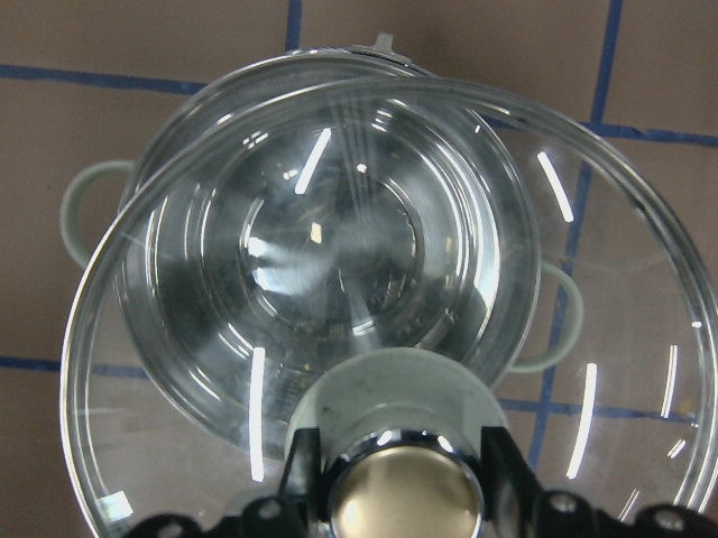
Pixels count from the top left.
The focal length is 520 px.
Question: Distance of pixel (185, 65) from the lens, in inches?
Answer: 15.7 inches

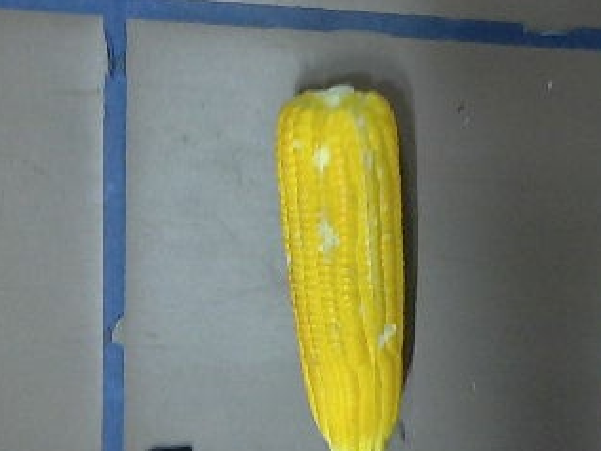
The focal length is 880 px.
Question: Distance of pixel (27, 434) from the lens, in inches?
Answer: 17.8 inches

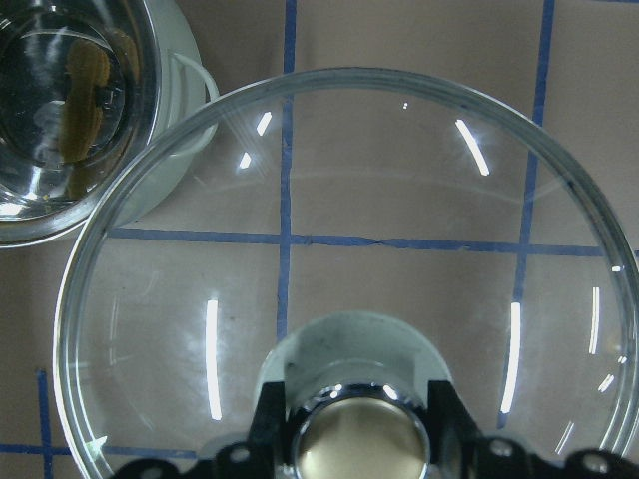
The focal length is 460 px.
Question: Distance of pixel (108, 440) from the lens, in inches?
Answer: 16.2 inches

